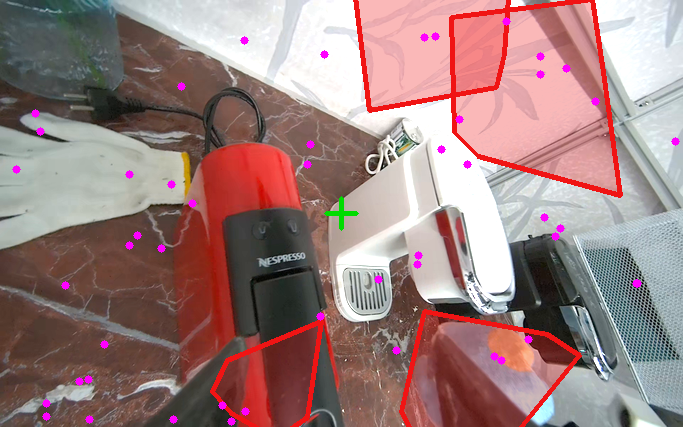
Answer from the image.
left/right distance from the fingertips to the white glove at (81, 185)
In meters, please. Left by 0.285 meters.
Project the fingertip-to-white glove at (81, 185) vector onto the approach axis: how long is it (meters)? 0.186 meters.
